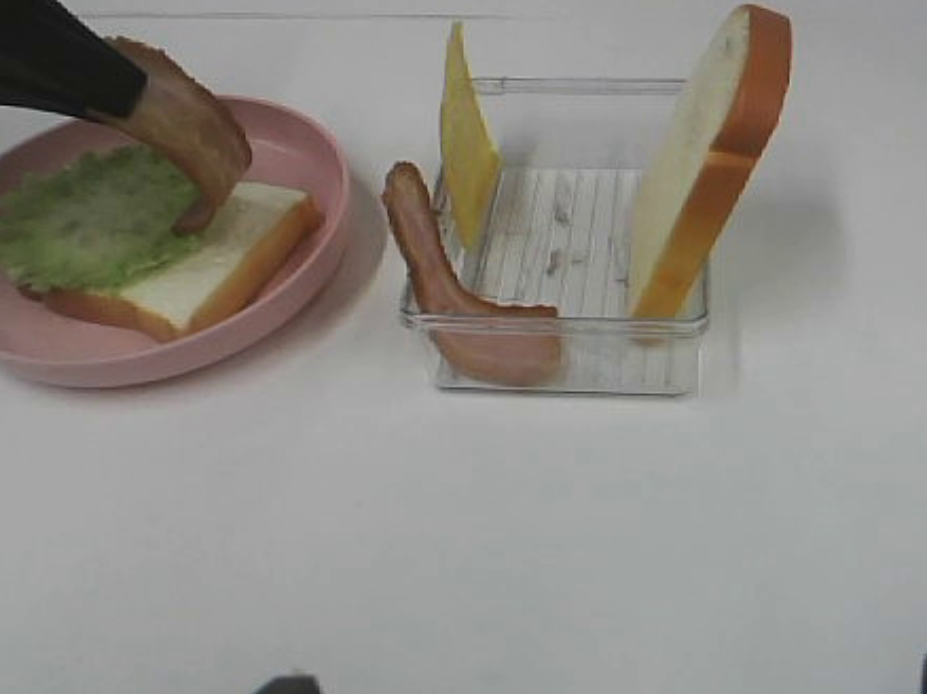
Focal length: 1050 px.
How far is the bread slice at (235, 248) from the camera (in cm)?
50.5
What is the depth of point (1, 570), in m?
0.427
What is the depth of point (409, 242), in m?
0.453
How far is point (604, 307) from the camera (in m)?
0.514
